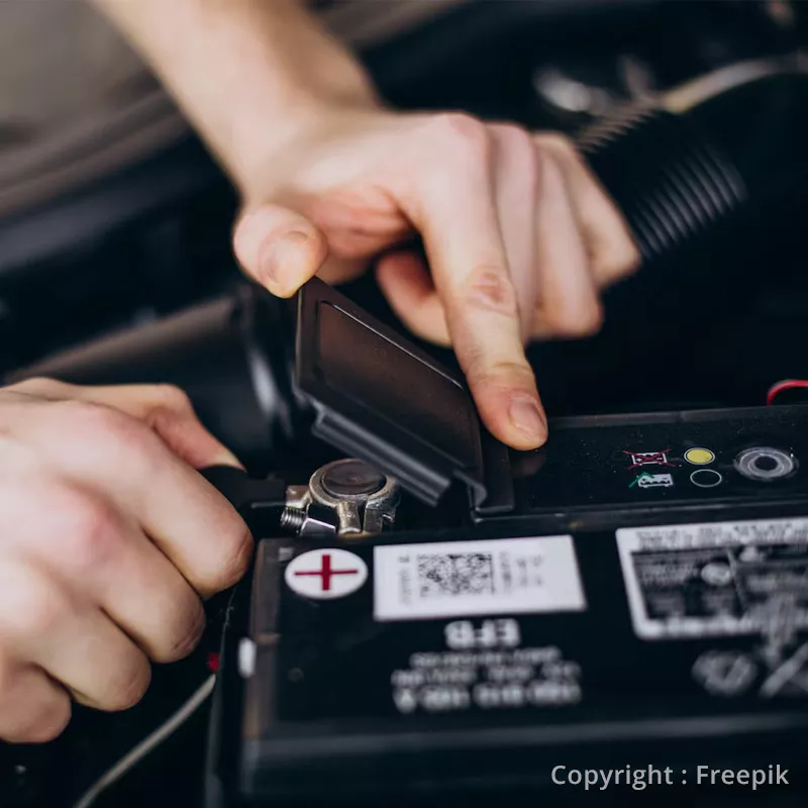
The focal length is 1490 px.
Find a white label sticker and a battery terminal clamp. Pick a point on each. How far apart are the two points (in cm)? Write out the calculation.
White label sticker: at (477, 579), depth ~ 35.3 cm
Battery terminal clamp: at (341, 501), depth ~ 38.2 cm
Gap in the image plane ~ 3.7 cm
Depth gap = 38.2 - 35.3 = 2.9 cm
Total distance = sqrt(gap in the image plane**2 + depth gap**2) = sqrt(3.7**2 + 2.9**2) = 4.7 cm
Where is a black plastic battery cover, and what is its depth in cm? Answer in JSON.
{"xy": [394, 403], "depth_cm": 36.6}
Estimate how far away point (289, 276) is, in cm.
42.8
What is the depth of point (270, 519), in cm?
40.3
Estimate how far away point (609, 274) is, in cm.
50.8
